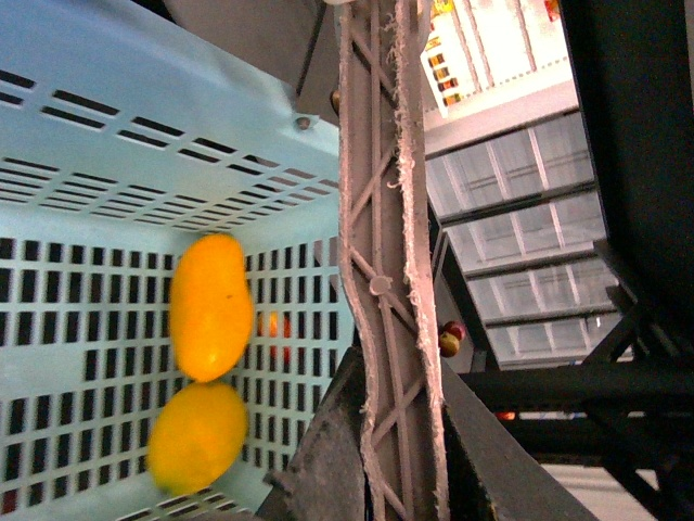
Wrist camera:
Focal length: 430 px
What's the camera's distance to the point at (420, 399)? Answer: About 7.6 cm.
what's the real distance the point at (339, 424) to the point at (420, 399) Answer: About 1.5 cm.
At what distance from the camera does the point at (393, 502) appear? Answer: About 6.9 cm.
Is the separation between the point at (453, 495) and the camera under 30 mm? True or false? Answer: False.
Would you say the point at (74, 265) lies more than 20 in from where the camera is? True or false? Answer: False.
